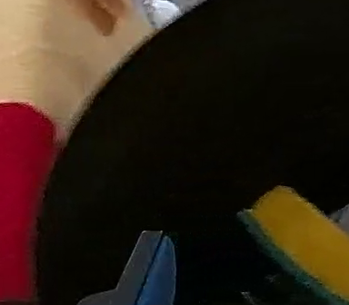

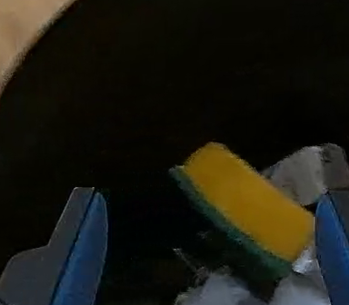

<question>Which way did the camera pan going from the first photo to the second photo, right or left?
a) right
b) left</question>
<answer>a</answer>
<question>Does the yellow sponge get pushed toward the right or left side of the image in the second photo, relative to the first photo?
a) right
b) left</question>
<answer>b</answer>
